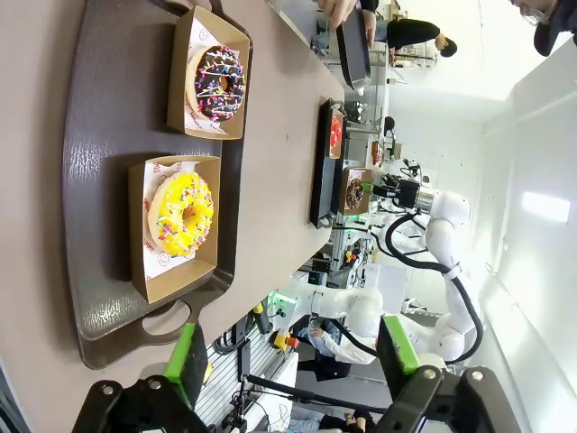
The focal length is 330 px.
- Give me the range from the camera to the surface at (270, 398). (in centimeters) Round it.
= 112
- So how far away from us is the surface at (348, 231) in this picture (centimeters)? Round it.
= 281
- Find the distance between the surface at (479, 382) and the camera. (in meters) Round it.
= 0.08
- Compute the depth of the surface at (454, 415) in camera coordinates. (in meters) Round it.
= 0.09
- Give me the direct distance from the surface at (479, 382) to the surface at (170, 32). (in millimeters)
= 394
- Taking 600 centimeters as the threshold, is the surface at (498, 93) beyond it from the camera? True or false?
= false
